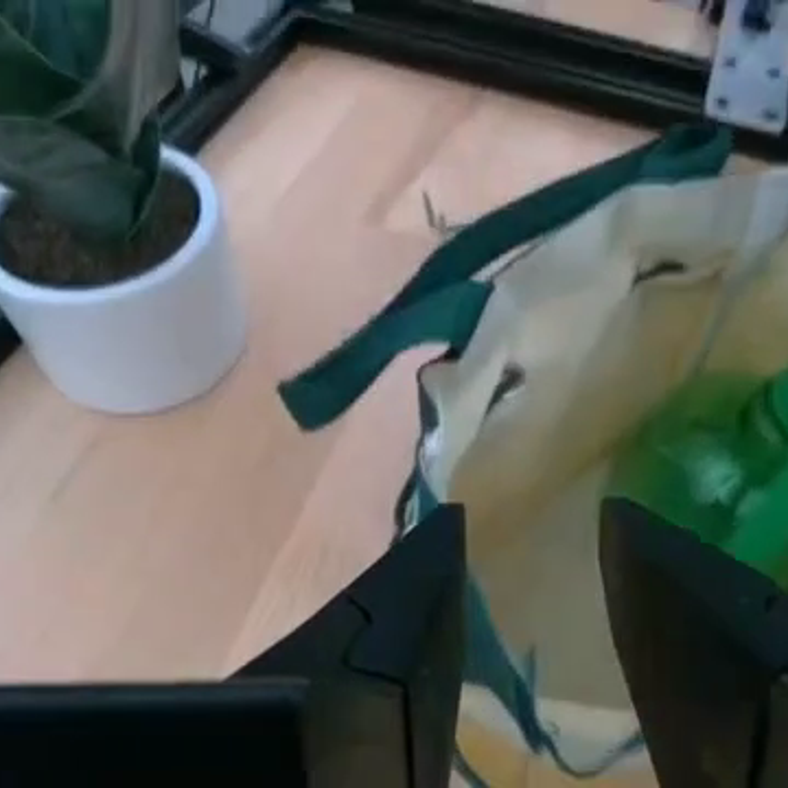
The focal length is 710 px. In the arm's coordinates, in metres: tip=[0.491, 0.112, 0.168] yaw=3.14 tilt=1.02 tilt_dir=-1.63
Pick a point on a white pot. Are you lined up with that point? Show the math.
White pot: at (117, 272)
Where the gripper would land if it went straight down: (449, 759)
Offset right in the picture ≈ -0.132 m
Offset up in the picture ≈ 0.151 m
Picture right, in the arm's axes = (cos(yaw), sin(yaw)) = (cos(3.14), sin(3.14)) = (-1.000, 0.002)
Picture up, in the arm's axes = (-sin(yaw), cos(yaw)) = (-0.002, -1.000)
Move = offset right × picture right + offset up × picture up = -0.132 × (-1.000, 0.002) + 0.151 × (-0.002, -1.000) = (0.132, -0.151) m
Goal = tip + move = (0.491, 0.112) + (0.132, -0.151) = (0.623, -0.039) m
Length of the move = √(0.132² + (-0.151)²) = 0.201 m
Lined up (within 0.02 m)? 0.201 ≥ 0.02, so no
